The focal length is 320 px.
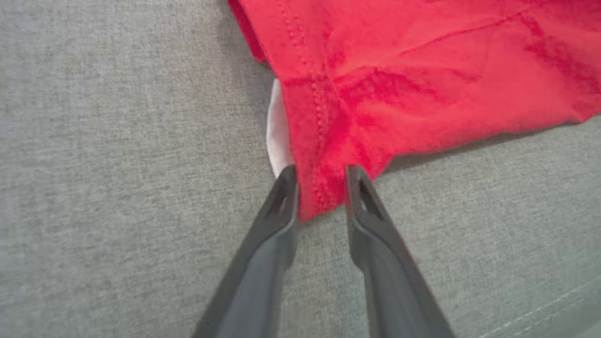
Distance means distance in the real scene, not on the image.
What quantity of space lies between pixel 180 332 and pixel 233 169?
5.0 centimetres

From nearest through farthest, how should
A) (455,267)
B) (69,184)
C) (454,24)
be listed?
(69,184), (455,267), (454,24)

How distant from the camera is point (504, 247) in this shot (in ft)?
0.403

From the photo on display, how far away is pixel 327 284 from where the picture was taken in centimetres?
10.1

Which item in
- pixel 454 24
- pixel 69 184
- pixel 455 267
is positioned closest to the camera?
pixel 69 184

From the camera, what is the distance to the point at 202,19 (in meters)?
0.124

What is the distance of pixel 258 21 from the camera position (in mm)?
96

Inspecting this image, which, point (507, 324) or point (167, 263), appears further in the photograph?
point (507, 324)

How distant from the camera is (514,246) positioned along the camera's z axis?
12.4 cm

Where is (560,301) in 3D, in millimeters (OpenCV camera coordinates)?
(111, 57, 126)

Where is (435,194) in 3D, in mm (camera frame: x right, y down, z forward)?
(53, 10, 120)

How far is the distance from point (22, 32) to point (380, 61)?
0.130 metres

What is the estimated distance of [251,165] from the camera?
0.347 ft

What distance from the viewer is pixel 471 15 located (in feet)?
0.499

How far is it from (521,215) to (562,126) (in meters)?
0.062

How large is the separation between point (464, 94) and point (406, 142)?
4.1cm

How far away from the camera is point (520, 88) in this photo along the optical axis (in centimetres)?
14.2

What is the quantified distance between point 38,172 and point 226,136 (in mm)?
55

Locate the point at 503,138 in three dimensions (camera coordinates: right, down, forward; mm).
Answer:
(93, -14, 138)

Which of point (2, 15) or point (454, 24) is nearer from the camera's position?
point (2, 15)

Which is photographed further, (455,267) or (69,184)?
(455,267)

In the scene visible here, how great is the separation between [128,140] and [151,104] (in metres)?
0.014

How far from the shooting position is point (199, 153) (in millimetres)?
103
